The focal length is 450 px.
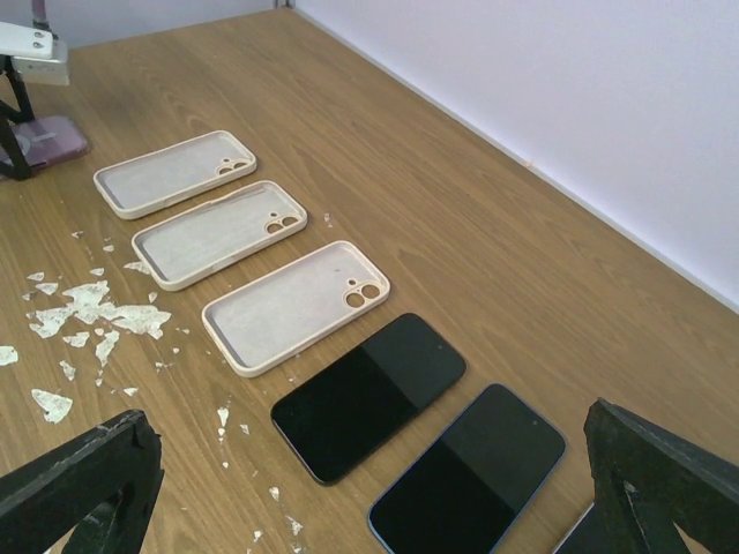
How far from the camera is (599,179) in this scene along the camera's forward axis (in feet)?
1.724

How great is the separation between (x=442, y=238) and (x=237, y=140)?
0.252 meters

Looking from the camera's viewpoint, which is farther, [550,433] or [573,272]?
[573,272]

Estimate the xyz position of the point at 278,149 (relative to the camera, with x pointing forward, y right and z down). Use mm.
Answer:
(519, -106, -149)

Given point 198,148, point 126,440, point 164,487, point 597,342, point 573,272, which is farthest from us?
point 198,148

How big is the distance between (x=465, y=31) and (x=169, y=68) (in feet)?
1.299

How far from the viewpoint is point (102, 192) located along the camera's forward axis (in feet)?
1.432

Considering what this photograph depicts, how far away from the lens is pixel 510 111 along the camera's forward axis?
0.575m

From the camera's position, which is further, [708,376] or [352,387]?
[708,376]

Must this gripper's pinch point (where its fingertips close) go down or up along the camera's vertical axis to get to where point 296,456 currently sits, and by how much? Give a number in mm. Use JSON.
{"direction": "down", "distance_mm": 89}

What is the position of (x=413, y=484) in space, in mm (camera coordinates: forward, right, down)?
(302, 29, 138)

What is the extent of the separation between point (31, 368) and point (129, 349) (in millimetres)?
66

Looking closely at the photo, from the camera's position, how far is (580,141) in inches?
20.55

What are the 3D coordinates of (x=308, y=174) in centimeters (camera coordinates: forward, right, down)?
(49.7, -6.9, -11.4)

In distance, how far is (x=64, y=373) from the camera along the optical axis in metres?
0.327

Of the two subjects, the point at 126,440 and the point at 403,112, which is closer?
the point at 126,440

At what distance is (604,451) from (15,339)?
403mm

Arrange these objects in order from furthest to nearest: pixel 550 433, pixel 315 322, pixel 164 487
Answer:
pixel 315 322
pixel 550 433
pixel 164 487

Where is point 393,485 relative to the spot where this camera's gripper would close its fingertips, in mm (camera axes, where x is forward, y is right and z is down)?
(206, 14, 106)

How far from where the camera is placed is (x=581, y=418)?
352 millimetres

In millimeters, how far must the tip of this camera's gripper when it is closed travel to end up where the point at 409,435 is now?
247

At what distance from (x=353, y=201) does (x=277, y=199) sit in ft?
0.259

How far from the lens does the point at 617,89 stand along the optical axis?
466mm

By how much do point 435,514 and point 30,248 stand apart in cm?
39.9

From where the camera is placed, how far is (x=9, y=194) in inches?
16.92

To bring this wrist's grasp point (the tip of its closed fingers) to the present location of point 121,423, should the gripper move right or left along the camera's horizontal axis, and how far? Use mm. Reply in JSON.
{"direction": "left", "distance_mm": 46}

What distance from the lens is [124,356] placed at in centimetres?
34.1
